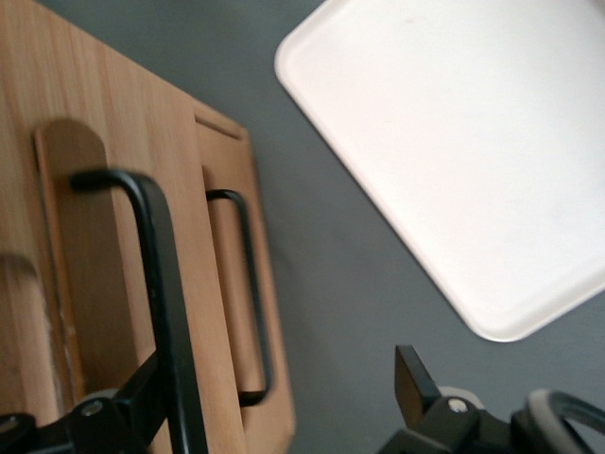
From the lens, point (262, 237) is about 39.6 cm away.
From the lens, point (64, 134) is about 15.2 cm away.
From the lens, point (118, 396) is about 10.8 cm away.
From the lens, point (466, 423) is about 8.9 cm away.
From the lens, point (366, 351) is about 38.4 cm away.
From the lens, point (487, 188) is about 35.3 cm away.
